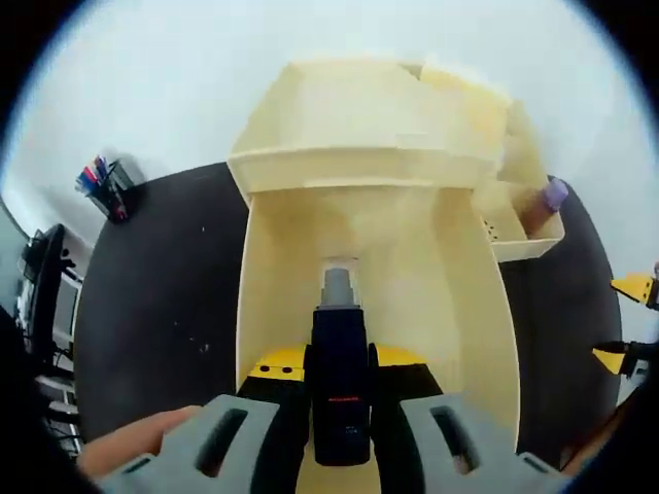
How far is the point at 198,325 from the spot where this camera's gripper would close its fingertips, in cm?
15.6

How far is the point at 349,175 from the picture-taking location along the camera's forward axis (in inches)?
4.00

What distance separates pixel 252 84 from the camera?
21.2 centimetres

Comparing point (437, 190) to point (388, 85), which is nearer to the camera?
point (437, 190)

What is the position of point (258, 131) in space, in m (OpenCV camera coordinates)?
(-0.039, -0.060, 0.097)

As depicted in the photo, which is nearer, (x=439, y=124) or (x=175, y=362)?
(x=439, y=124)

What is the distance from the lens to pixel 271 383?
0.070 m

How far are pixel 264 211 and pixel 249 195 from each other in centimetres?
1.5

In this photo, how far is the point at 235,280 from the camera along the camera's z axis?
0.212m

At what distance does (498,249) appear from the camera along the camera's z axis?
0.584 ft

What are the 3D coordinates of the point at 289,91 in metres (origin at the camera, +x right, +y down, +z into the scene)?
(-0.035, -0.122, 0.137)

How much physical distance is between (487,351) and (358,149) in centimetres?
12.3

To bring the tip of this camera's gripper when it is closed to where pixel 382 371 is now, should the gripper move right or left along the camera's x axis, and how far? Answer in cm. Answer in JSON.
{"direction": "right", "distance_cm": 2.2}

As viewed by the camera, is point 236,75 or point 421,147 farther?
point 236,75

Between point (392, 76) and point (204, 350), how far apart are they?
12.69 inches

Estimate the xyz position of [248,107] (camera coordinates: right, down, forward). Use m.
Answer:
(-0.119, -0.193, 0.241)

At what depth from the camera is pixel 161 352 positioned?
0.543 feet

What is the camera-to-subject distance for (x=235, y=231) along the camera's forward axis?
0.243 m

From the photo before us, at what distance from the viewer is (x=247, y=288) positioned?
92 mm

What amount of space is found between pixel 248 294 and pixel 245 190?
5.3 centimetres

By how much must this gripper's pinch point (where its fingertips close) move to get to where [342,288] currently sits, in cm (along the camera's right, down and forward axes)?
(0.7, -2.9, -1.4)

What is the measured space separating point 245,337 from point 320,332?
36mm

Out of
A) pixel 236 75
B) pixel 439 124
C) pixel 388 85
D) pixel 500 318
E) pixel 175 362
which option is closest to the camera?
pixel 500 318

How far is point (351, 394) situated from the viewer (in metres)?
0.083

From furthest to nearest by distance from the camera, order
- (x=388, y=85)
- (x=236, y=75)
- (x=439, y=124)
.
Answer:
(x=236, y=75), (x=388, y=85), (x=439, y=124)

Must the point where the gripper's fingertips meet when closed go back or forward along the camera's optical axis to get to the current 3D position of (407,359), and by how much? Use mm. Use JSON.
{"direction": "back", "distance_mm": 41}

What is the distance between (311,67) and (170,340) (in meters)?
0.341
